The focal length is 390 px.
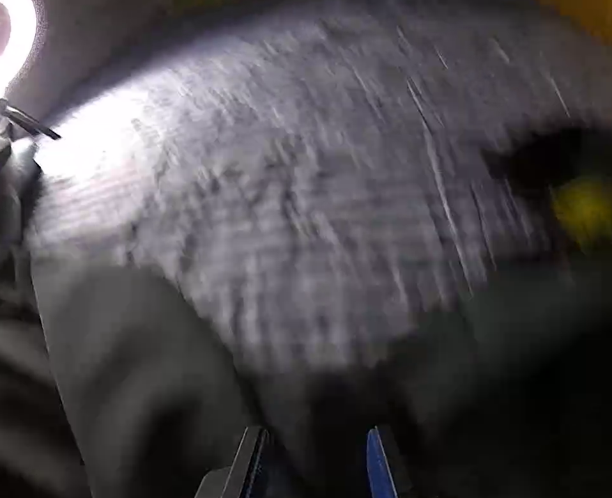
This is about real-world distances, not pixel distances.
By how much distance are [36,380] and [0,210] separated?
1.091 feet

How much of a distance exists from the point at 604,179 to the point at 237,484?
30.2 centimetres

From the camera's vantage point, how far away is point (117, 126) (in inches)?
22.95

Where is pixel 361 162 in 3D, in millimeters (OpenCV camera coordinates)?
(48, -79, 346)

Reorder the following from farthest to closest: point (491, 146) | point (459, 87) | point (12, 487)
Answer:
point (459, 87) > point (491, 146) > point (12, 487)

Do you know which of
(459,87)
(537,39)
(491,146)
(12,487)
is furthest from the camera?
(537,39)

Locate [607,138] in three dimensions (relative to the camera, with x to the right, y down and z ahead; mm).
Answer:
(270, -119, 276)

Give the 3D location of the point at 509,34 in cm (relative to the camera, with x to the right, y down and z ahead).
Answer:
(32.0, -37.3, 51.9)

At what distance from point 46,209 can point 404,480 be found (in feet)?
1.906

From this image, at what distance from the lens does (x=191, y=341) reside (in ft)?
0.705

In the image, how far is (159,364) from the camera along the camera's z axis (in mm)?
202

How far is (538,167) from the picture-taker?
279mm

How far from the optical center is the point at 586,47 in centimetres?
47.4

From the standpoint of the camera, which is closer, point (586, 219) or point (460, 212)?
point (586, 219)

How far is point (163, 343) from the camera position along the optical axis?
212 millimetres

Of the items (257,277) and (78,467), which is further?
(257,277)

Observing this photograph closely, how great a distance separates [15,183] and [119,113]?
0.233 metres

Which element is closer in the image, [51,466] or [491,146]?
[51,466]

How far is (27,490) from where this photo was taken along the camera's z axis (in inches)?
7.20

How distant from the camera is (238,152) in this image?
16.05 inches

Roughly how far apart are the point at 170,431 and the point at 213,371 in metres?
0.040

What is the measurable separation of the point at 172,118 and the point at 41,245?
9.76 inches

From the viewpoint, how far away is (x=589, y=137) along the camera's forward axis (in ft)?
0.925
